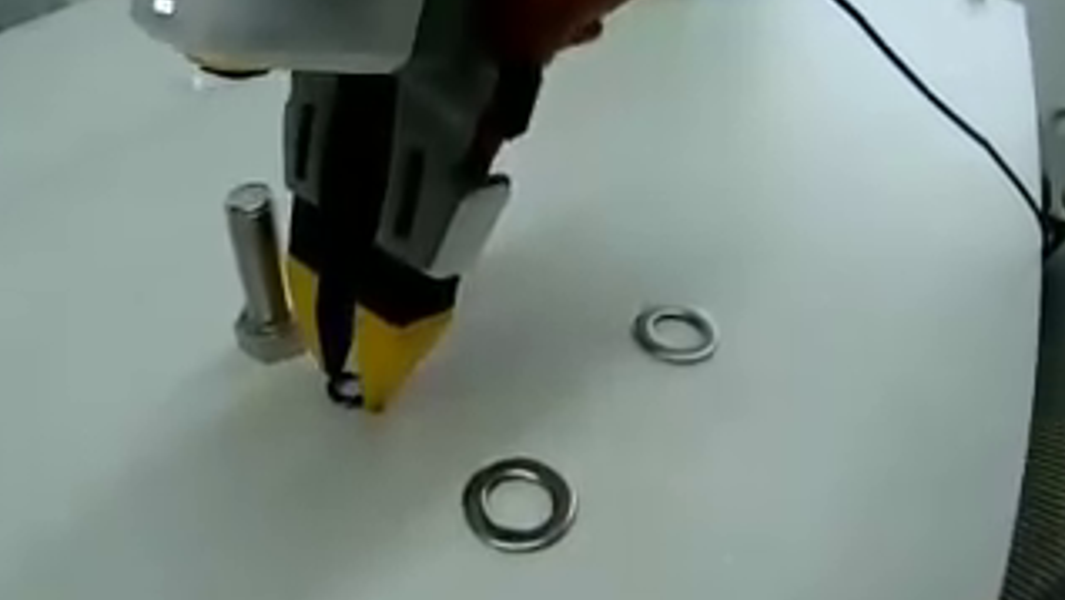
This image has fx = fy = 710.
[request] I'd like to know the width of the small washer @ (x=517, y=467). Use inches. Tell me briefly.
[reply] Measured across, the small washer @ (x=517, y=467) comes to 1.3 in.
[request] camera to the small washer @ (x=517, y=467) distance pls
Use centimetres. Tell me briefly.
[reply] The estimated depth of the small washer @ (x=517, y=467) from the camera is 23.5 cm.
